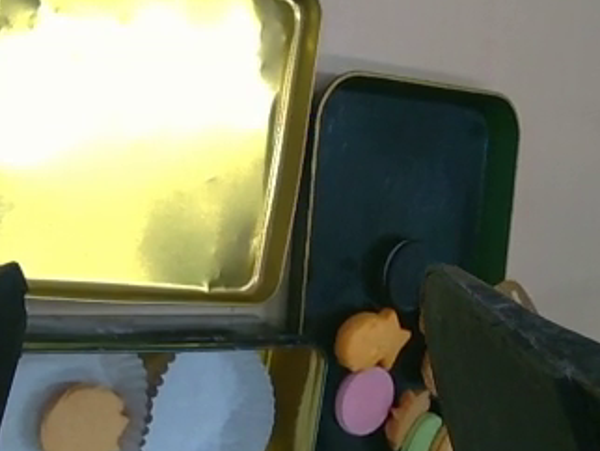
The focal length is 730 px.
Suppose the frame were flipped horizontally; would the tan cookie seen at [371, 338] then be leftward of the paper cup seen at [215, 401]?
Yes.
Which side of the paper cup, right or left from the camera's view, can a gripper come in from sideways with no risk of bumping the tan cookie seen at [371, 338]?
Left.
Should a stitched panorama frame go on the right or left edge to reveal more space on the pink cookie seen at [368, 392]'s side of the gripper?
Right.
